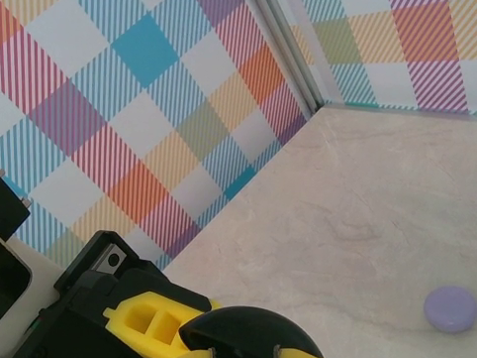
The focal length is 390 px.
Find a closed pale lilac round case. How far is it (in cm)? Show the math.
Position in the image: (450, 309)
Edge pixels: (451, 286), (451, 333)
Size in pixels = 333 - 286 = 47 px
Real size ≈ 5.0 cm
Distance from the camera = focal length · real size / size in pixels = 390 · 5.0 / 47 = 41.5 cm
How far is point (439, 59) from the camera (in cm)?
57.7
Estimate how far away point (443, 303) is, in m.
0.401
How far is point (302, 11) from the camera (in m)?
0.707
